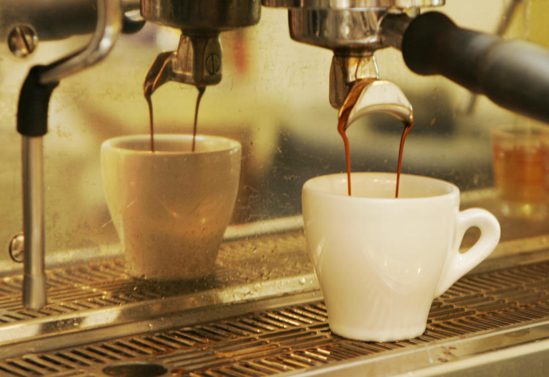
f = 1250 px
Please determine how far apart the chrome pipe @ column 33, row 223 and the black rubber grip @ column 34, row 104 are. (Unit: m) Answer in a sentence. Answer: Measured point to point, the chrome pipe @ column 33, row 223 and the black rubber grip @ column 34, row 104 are 0.050 m apart.
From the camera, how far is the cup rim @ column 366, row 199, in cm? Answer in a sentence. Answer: The cup rim @ column 366, row 199 sits 53.4 cm from the camera.
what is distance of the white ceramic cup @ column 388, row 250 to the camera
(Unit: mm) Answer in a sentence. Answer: The white ceramic cup @ column 388, row 250 appears at a camera distance of 534 mm.
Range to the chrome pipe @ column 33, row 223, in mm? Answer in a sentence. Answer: The chrome pipe @ column 33, row 223 lies at roughly 523 mm from the camera.
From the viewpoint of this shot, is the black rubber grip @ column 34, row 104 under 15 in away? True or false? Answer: false
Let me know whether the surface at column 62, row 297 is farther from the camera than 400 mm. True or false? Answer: true
